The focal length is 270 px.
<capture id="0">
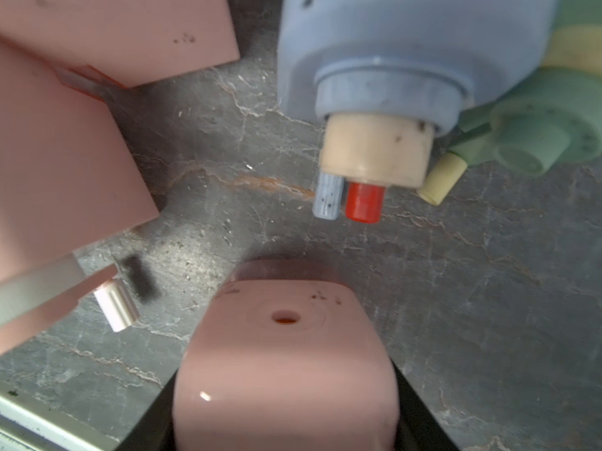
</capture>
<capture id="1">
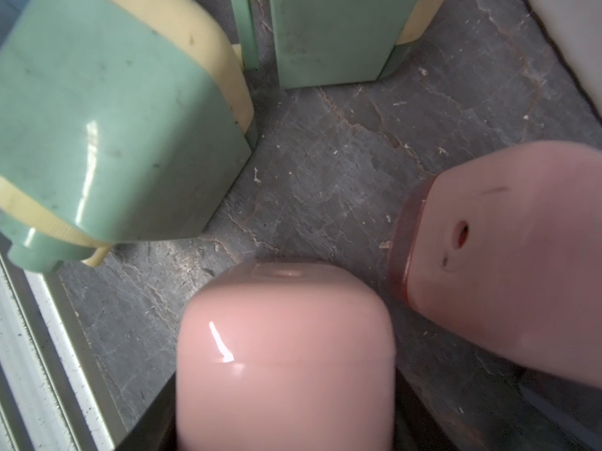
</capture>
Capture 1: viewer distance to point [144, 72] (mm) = 63
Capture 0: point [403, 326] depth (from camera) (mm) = 148
